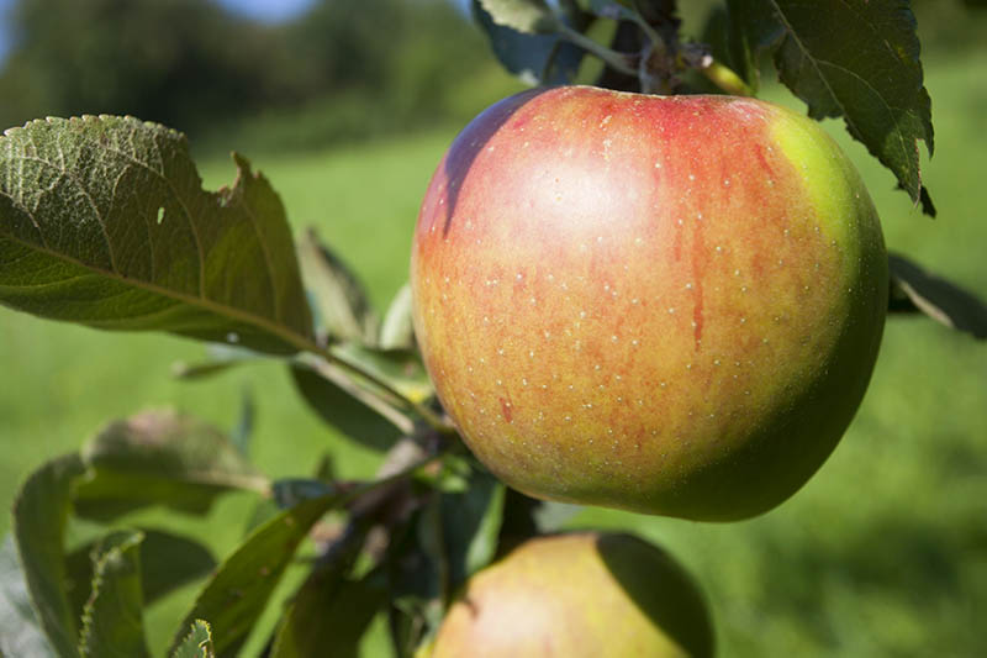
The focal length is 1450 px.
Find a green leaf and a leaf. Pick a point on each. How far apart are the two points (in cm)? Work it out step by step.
Green leaf: pixel (159, 466), depth ~ 32.2 cm
Leaf: pixel (48, 548), depth ~ 27.9 cm
Difference across the image ~ 1.7 cm
Depth difference = 32.2 - 27.9 = 4.3 cm
Straight-line distance = sqrt(difference across the image**2 + depth difference**2) = sqrt(1.7**2 + 4.3**2) = 4.6 cm
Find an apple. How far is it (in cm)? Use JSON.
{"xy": [648, 298], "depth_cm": 21.4}
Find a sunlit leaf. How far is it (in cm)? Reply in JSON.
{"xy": [397, 322], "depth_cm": 33.4}
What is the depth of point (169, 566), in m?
0.324
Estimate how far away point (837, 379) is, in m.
0.221
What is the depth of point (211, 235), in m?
0.250
